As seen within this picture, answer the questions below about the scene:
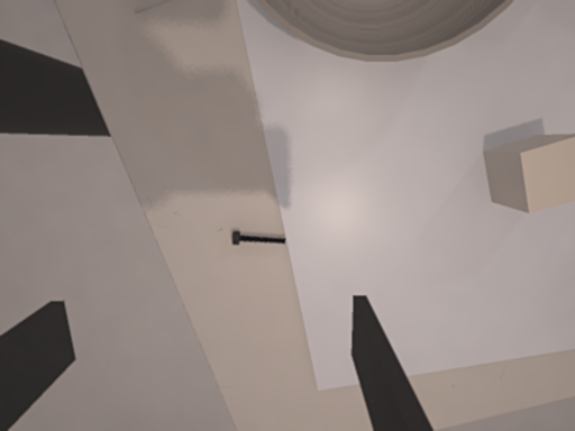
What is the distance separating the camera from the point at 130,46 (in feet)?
0.627

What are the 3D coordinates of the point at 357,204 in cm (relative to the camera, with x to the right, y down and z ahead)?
(4.5, -0.7, 20.9)

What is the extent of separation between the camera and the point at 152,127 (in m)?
0.202

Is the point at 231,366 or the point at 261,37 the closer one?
the point at 261,37

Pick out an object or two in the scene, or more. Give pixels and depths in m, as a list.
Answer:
- block (532, 172): 0.170 m
- bolt (257, 239): 0.210 m

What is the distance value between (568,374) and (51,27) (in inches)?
47.11

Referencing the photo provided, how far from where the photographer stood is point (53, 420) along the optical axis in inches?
44.30

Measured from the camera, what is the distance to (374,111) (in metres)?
0.196

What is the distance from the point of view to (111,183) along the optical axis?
0.937m

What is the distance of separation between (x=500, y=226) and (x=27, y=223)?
3.906 feet

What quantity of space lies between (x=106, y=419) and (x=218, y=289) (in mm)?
1256

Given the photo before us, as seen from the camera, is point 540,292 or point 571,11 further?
point 540,292

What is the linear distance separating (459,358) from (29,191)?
114.5 cm

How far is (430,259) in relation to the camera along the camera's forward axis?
0.711 feet

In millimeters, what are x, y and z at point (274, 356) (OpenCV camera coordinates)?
(-10, 104, 237)

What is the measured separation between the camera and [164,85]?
0.196 meters

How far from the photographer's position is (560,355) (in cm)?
23.5

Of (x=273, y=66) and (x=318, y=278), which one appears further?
(x=318, y=278)
